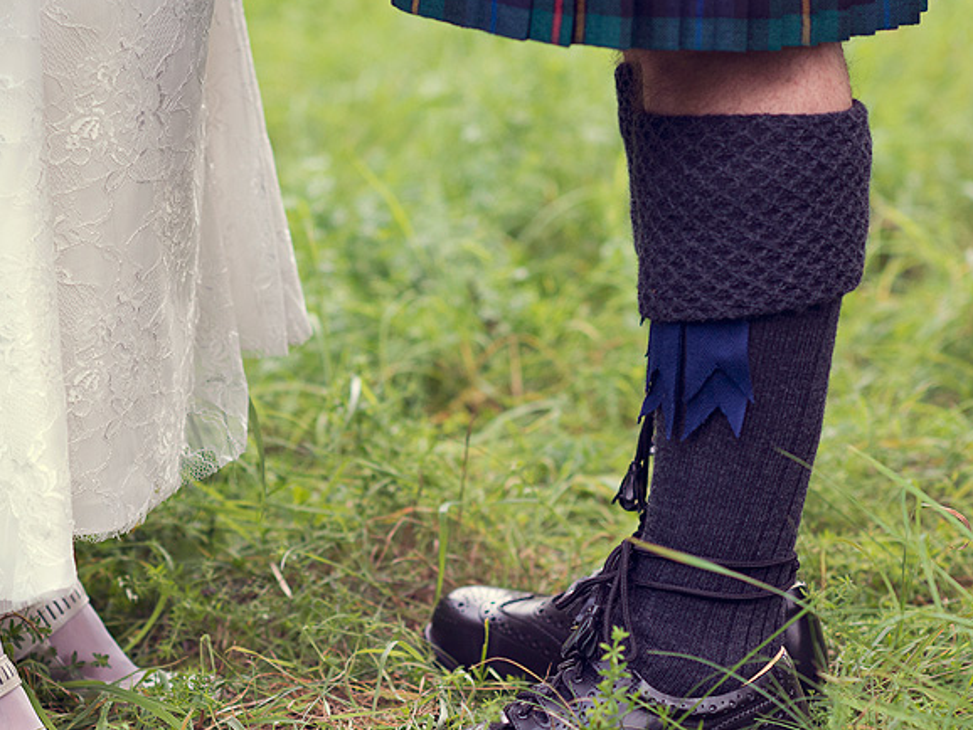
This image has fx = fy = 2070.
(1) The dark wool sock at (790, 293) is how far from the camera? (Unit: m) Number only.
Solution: 1.24
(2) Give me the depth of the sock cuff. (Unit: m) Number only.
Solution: 1.23
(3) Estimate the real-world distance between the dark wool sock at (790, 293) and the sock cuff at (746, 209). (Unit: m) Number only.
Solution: 0.06
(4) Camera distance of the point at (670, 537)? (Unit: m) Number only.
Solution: 1.31
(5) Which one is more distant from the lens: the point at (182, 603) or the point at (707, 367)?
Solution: point at (182, 603)
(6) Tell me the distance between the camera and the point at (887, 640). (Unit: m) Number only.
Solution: 1.44
